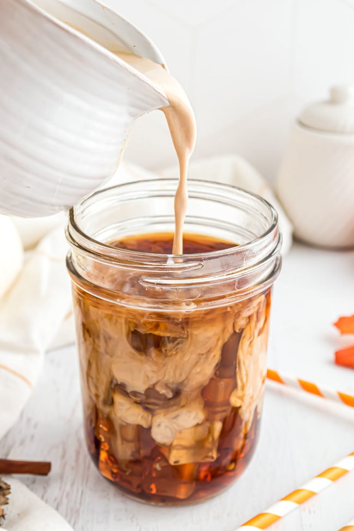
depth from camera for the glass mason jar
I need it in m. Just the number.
0.349
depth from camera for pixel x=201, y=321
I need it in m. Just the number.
0.349
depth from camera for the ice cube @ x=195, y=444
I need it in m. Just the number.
0.368
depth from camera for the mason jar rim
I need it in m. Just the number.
0.342
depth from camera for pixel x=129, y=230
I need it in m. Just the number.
0.435
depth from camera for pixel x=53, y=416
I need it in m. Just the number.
0.448
